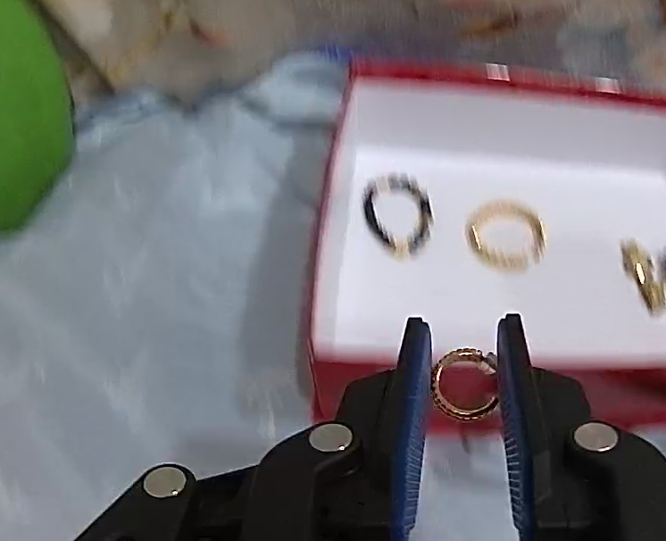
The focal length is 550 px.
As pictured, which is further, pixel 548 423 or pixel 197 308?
pixel 197 308

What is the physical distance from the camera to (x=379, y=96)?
416mm

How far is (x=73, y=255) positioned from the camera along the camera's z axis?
1.319 feet

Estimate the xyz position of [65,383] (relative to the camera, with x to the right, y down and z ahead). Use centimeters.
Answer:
(-18.2, 7.9, 33.5)

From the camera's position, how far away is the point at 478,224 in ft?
1.358

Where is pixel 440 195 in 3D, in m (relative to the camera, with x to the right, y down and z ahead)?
(0.086, -0.060, 0.432)

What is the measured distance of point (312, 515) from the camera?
2.73 inches

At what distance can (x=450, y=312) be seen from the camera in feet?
1.225

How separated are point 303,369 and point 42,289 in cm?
21.1

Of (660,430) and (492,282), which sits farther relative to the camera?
(492,282)

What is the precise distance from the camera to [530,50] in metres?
0.463

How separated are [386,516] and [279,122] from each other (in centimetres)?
43.9

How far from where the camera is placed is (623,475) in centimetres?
6.6

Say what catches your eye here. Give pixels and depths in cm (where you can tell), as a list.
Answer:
- black beaded ring (397, 218)
- red box (641, 394): 26.8 cm
- small gold ring (460, 385)
- light blue sheet (61, 370): 34.1 cm

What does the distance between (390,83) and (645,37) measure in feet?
0.852

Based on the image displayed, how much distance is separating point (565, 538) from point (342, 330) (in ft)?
0.999

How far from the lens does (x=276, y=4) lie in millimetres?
444
